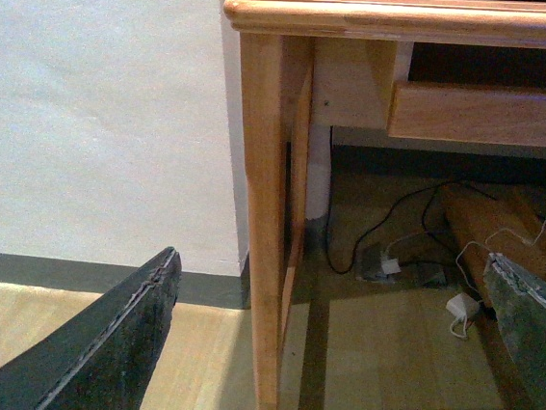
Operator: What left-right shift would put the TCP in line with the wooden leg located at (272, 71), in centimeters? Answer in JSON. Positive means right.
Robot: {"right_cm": -3.1}
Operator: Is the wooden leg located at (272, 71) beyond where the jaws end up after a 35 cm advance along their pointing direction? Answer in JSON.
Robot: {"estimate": false}
